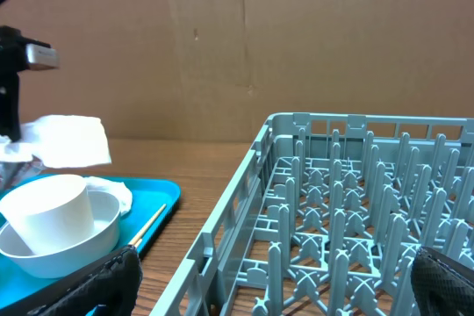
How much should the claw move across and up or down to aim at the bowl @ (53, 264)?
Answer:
Left by 22.6 centimetres; down by 14.8 centimetres
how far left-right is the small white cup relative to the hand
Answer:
Left by 23.2 centimetres
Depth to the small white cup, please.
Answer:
Around 28.2 centimetres
